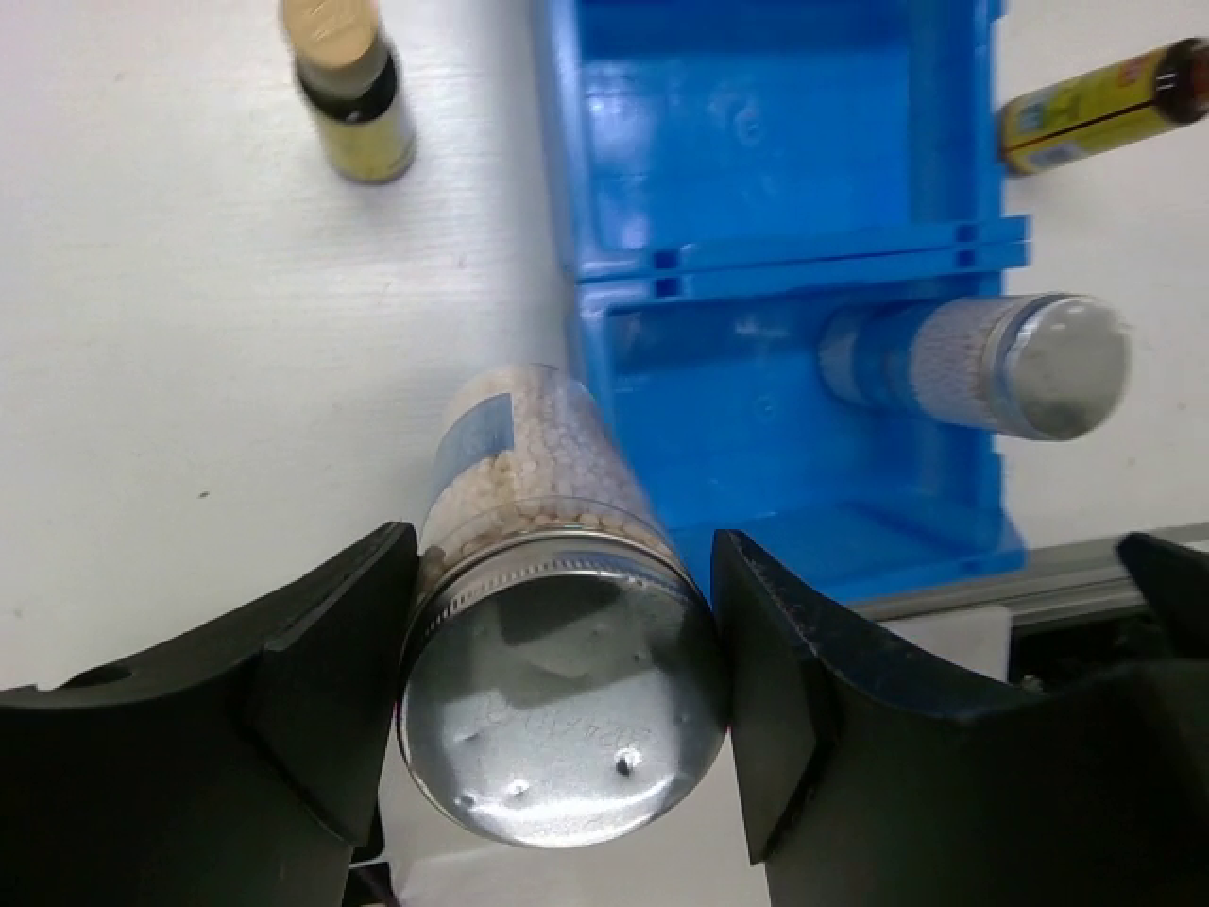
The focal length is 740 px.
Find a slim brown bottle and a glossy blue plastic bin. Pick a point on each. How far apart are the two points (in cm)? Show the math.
Slim brown bottle: at (1126, 102), depth ~ 34.4 cm
Glossy blue plastic bin: at (728, 133), depth ~ 39.3 cm
Gap across the image ~ 17.8 cm
Depth gap = 39.3 - 34.4 = 4.9 cm
Total distance = sqrt(gap across the image**2 + depth gap**2) = sqrt(17.8**2 + 4.9**2) = 18.5 cm
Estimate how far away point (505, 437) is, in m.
0.174
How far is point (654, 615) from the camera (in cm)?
11.6
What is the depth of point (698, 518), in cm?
42.8
